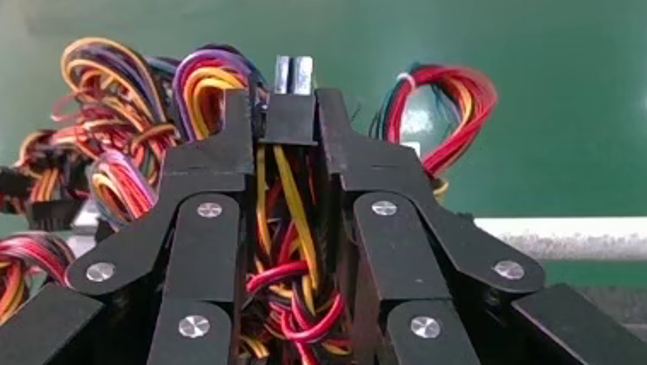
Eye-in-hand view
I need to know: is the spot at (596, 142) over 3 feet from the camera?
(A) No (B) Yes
B

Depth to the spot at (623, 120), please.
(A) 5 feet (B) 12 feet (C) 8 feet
C

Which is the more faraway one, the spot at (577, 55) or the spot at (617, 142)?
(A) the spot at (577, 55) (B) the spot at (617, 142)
A

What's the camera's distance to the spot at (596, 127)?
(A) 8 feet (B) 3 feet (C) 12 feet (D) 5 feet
A

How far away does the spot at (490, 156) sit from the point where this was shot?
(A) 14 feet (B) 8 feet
B

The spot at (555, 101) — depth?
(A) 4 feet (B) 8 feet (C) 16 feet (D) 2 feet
B

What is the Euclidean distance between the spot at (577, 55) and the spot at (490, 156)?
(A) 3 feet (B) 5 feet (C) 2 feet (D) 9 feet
C

